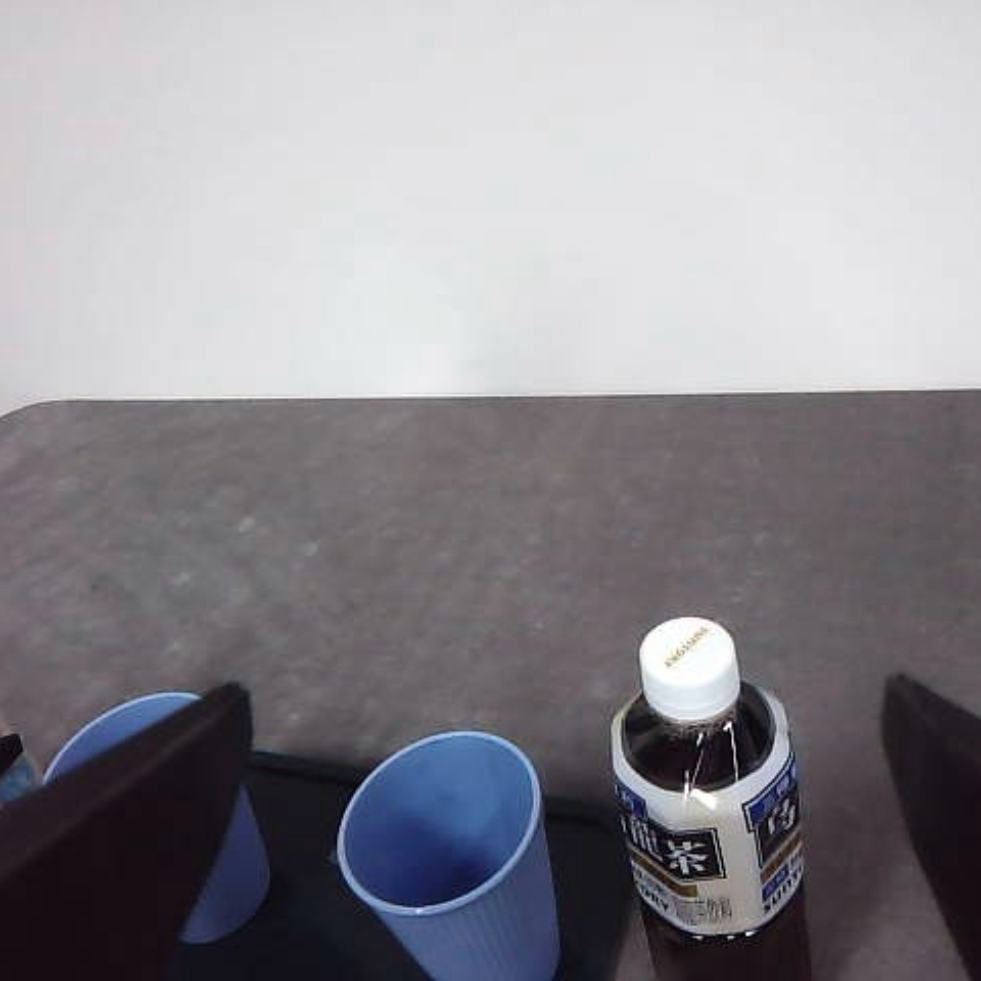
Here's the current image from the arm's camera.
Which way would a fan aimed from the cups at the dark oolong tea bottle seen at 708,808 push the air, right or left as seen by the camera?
right
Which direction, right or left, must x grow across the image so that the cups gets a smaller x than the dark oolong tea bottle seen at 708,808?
right
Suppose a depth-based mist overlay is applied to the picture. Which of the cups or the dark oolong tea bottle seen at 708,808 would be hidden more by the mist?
the cups
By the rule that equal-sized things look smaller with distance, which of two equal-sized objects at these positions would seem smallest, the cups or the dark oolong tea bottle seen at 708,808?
the cups
